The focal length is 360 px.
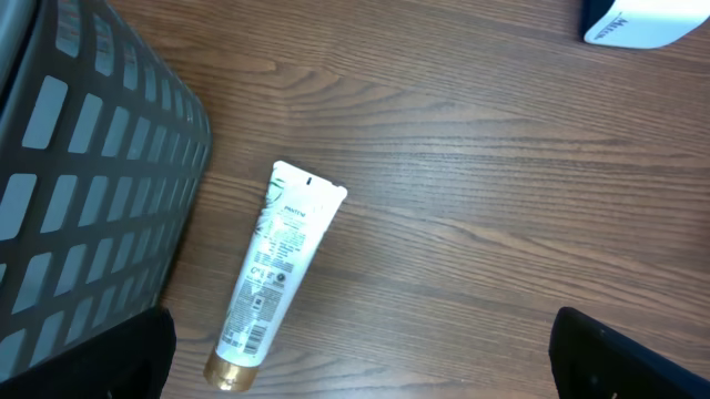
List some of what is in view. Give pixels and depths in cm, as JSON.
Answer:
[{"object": "white scanner", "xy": [650, 20], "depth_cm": 32.4}]

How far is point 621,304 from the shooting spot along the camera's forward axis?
379 millimetres

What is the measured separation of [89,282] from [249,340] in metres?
0.16

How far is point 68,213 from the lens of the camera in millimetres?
161

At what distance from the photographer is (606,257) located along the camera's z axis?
378mm

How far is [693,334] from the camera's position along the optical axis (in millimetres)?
381

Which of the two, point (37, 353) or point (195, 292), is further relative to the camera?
point (195, 292)

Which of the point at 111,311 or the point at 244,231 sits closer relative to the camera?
the point at 111,311

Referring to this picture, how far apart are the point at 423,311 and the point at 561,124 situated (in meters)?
0.24

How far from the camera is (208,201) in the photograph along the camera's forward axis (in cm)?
36.6

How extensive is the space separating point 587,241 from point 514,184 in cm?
9.9

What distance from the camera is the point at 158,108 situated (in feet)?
0.69

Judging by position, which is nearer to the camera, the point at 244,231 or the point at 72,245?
the point at 72,245

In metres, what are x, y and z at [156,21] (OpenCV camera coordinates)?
(-0.203, -0.182, 0.363)

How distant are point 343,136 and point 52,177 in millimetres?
256

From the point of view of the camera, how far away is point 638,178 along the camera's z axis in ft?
1.24

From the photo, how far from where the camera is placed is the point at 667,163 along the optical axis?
14.86 inches

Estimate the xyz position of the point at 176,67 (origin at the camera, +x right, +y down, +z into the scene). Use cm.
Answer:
(-18.2, -13.6, 36.4)
